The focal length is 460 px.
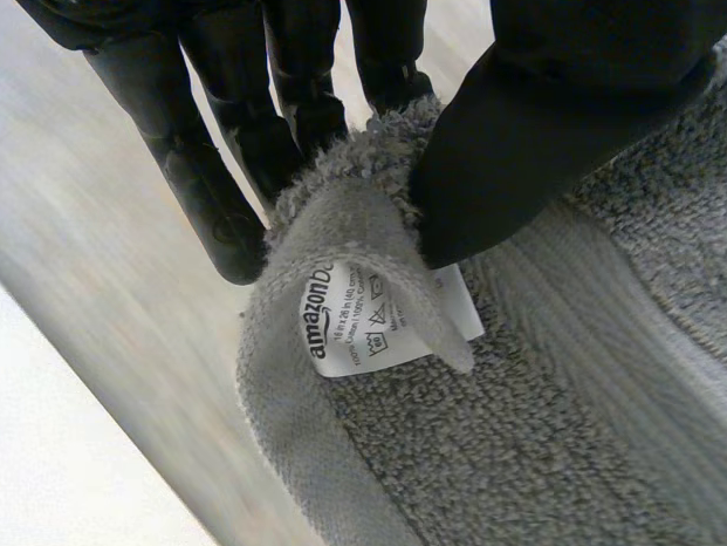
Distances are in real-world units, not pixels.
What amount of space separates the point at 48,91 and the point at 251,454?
1.468 ft

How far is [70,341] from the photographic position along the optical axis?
523mm

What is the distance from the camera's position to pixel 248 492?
0.544 m

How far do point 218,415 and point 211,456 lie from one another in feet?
0.175

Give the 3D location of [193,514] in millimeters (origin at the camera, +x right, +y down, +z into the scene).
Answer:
(-202, 288, 542)

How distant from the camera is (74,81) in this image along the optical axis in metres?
0.463

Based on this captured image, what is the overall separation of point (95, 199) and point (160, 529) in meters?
0.369

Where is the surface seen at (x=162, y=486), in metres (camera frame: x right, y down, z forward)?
(-0.231, 0.246, 0.524)

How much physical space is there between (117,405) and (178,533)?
0.162 meters

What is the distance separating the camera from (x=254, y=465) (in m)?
0.543

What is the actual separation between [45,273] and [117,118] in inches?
7.62

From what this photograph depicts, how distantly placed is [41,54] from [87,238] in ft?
0.614

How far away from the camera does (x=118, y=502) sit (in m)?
0.490

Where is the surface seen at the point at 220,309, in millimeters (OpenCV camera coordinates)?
(-155, 40, 502)

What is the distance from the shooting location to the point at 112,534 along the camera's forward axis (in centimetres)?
48.7

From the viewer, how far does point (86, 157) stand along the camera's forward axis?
1.567 ft

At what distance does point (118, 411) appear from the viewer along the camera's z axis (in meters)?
0.536

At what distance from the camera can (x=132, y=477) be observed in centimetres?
50.7
